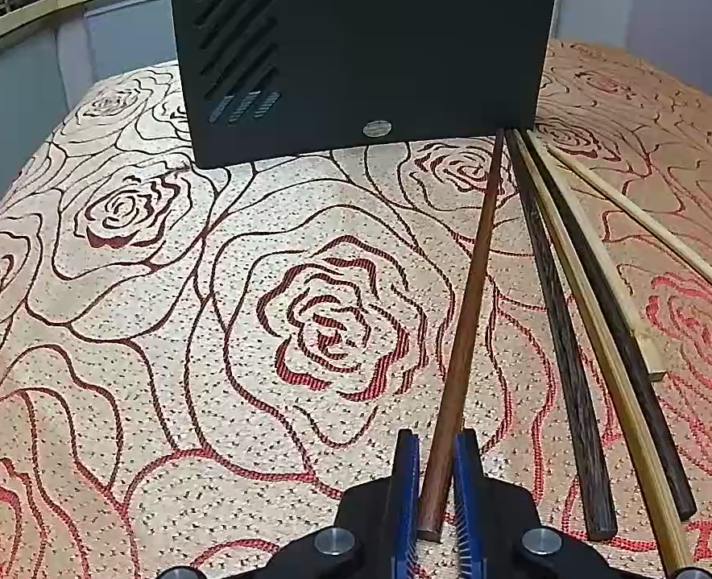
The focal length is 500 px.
range to the spot at pixel (149, 571) (mm) ... 104
the spot at pixel (304, 158) camera range (mm) ... 267
the spot at pixel (96, 7) distance from viewpoint (mm) ... 870
